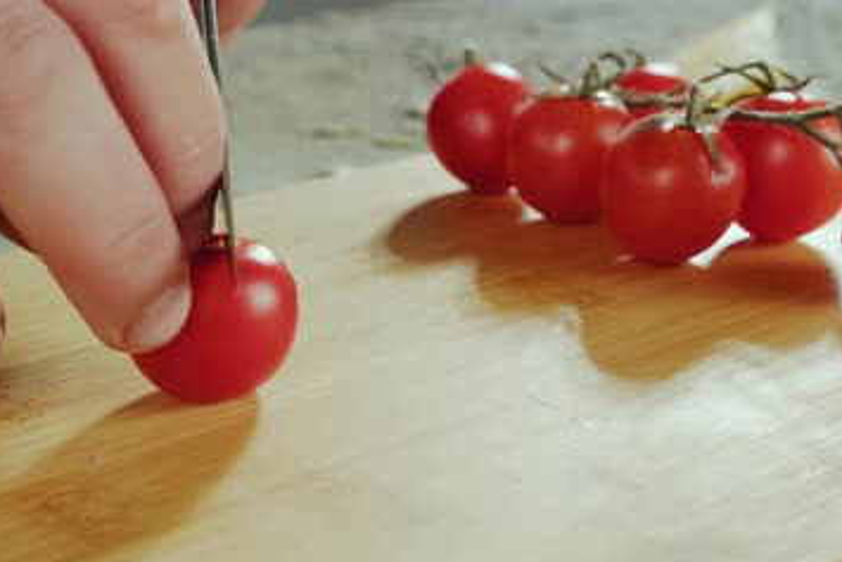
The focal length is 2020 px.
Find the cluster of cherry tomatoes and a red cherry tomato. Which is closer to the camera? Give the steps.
Cluster of cherry tomatoes: at (707, 167), depth ≈ 38.2 cm
Red cherry tomato: at (228, 326), depth ≈ 32.3 cm
Comparison: 32.3 < 38.2
Answer: red cherry tomato
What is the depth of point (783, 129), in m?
0.393
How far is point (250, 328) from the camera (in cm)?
32.4
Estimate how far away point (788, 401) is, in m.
0.327
